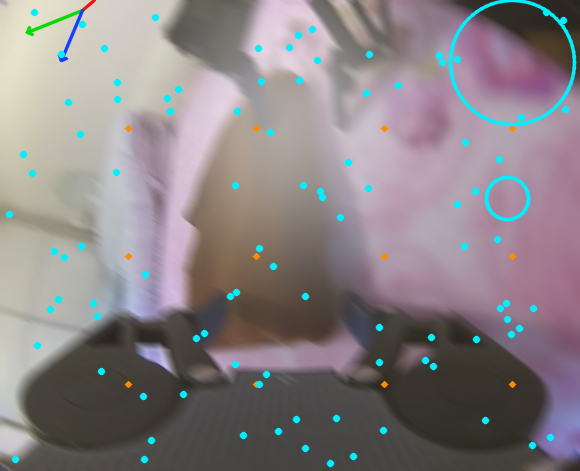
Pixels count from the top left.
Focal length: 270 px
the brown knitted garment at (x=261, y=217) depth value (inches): 7.1
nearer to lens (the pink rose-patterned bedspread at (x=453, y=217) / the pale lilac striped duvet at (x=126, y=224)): pink rose-patterned bedspread
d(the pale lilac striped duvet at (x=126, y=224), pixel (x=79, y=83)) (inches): 42.2
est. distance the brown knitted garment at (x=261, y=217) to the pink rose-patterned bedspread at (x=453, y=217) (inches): 4.7
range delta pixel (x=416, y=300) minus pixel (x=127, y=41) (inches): -31.9
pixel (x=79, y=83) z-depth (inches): 40.3
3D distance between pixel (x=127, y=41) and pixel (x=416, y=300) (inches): 61.2
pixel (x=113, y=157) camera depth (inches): 34.9
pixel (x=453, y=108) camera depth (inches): 4.5
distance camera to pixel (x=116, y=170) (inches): 33.8
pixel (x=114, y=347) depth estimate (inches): 2.5
